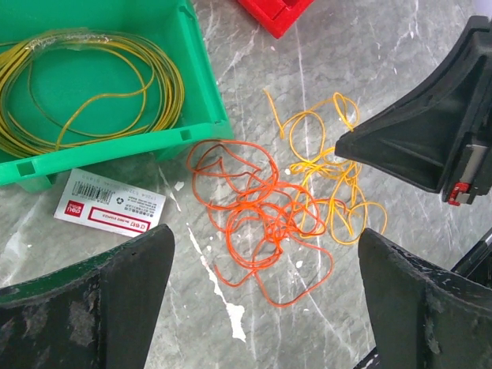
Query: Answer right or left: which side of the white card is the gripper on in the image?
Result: right
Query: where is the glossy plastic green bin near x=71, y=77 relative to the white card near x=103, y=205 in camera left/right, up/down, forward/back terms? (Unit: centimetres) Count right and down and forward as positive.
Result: [-3.0, -9.7, 0.9]
